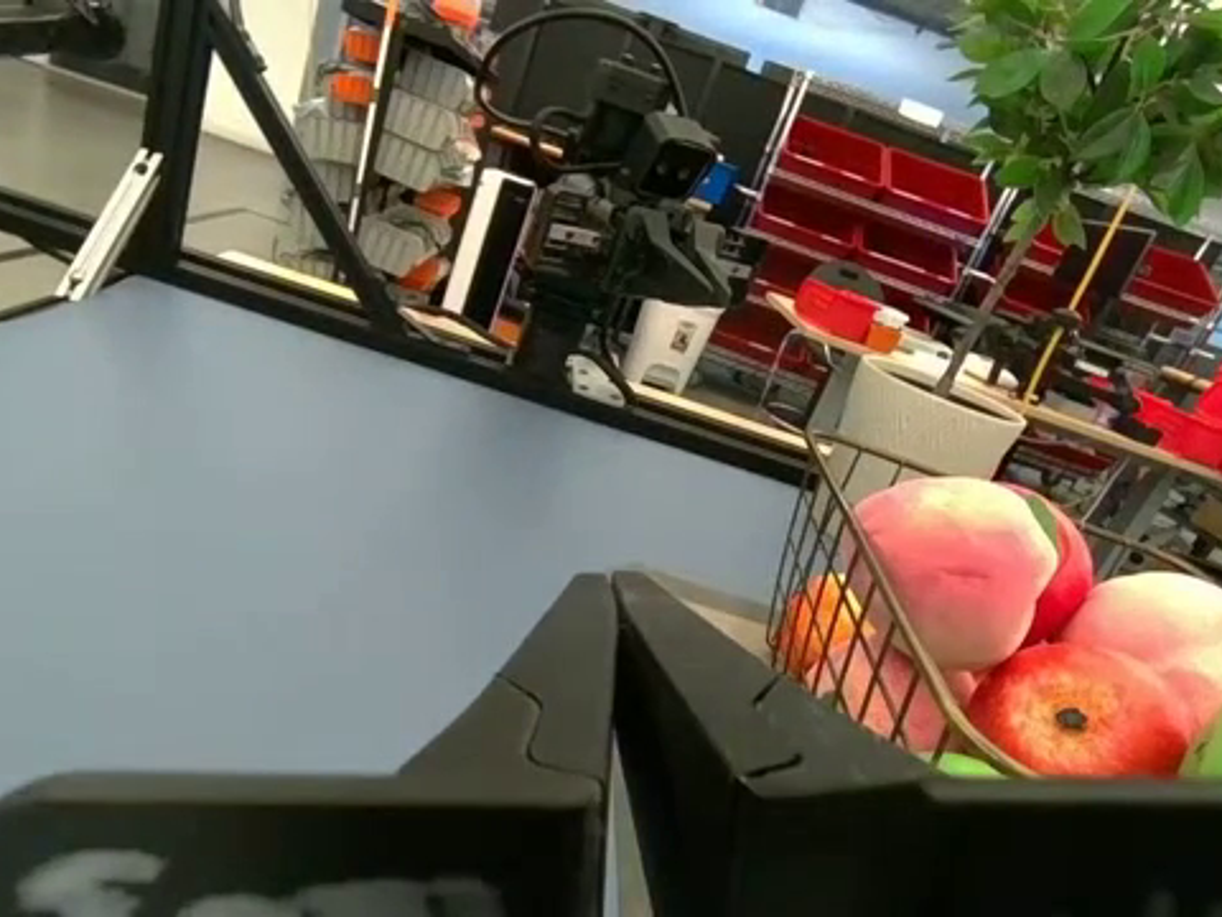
> Which border of the image, right or left, is nearer to the peach located at (961, 543)?
Right.
> To centre the red apple located at (1073, 709), which direction would be counterproductive to pan, left or right?
Left.
> In pixel coordinates where y counts downward from the top row, which of the red apple located at (1073, 709) or the peach located at (961, 543) has the larger y value?
The red apple.
